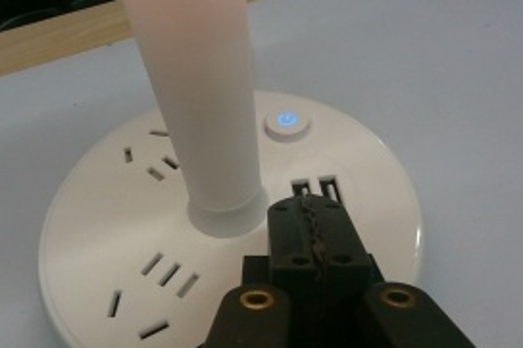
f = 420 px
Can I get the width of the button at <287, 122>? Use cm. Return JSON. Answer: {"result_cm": 1.5}
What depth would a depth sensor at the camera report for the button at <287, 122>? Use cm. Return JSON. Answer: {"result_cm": 14.5}
